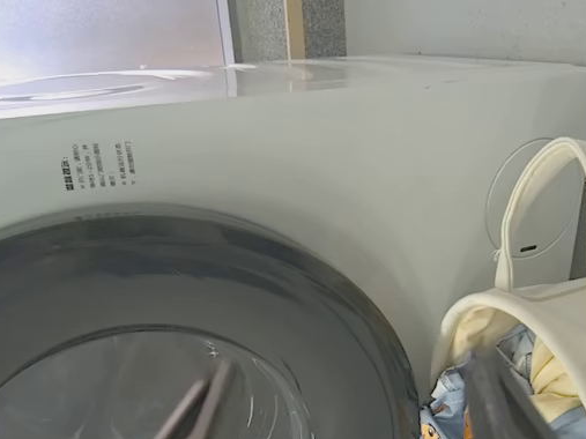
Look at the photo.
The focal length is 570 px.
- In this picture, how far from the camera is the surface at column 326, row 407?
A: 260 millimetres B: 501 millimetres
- B
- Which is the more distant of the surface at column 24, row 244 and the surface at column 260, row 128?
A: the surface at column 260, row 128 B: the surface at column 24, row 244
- A
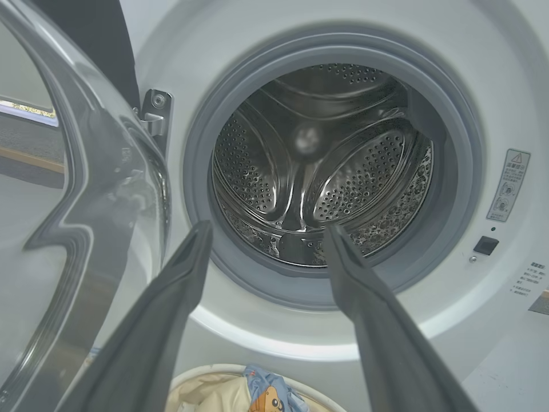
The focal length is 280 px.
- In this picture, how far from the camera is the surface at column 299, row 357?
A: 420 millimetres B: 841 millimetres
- A
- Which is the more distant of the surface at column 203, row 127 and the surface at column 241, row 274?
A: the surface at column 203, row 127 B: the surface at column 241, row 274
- B
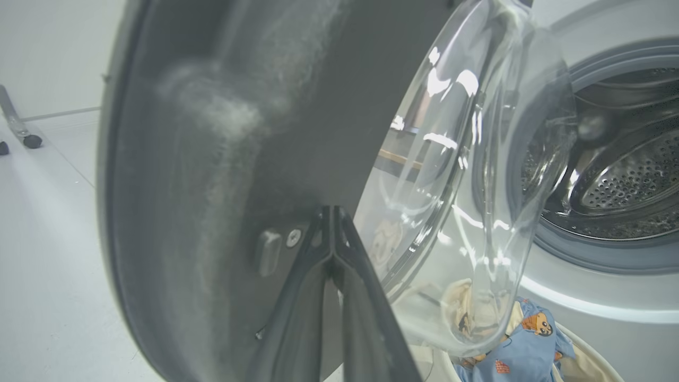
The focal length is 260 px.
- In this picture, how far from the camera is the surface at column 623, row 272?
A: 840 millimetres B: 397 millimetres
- B
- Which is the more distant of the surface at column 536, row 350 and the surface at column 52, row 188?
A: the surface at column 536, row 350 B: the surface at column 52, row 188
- B
